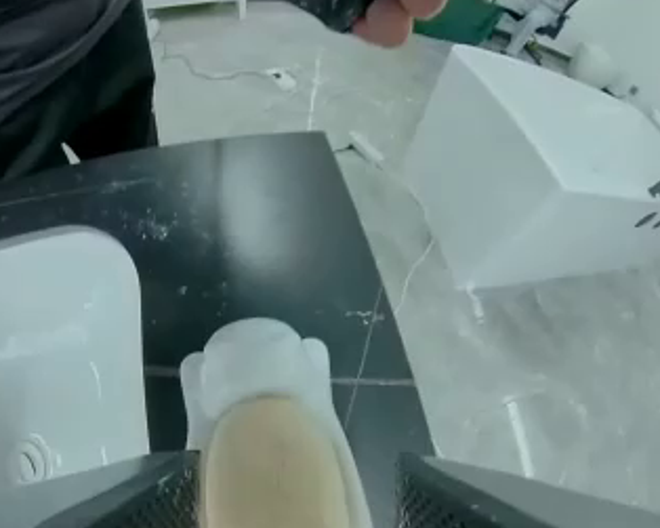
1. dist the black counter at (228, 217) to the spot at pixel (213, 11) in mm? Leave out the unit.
2743
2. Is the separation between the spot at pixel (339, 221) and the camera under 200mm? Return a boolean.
false
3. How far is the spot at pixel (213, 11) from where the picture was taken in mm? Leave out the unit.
2044
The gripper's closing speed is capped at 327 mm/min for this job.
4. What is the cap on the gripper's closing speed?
327 mm/min
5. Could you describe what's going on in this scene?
A gripper is reaching over a glossy black surface toward a white holder with a tan, rounded piece in it, next to a white basin. A person in dark clothes stands at the upper left, and fingers show at the top. Beyond the surface is a grey floor with cables and a large white boxy object.
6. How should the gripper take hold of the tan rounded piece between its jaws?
Gently, from both sides
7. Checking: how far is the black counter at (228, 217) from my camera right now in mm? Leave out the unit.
251
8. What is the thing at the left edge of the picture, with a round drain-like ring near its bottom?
A white sink or basin
